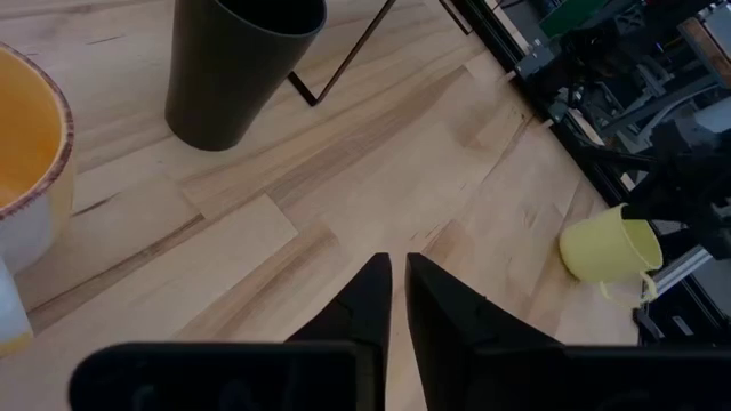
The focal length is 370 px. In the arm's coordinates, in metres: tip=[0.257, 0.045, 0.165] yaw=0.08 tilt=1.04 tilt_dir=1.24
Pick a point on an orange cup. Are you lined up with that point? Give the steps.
Orange cup: pixel (23, 148)
Spot straight below the gripper: (232, 358)
Error right in the image ≈ -0.127 m
Error up in the image ≈ 0.071 m
Image right, in the arm's axes = (cos(yaw), sin(yaw)) = (cos(0.08), sin(0.08)) = (0.997, 0.080)
Image up, in the arm's axes = (-sin(yaw), cos(yaw)) = (-0.080, 0.997)
Move = error right × image right + error up × image up = -0.127 × (0.997, 0.080) + 0.071 × (-0.080, 0.997) = (-0.132, 0.061) m
Target = tip + move = (0.257, 0.045) + (-0.132, 0.061) = (0.125, 0.106) m
Distance to move = √((-0.132)² + 0.061²) = 0.145 m
Lined up (within 0.02 m)? 0.145 ≥ 0.02, so no
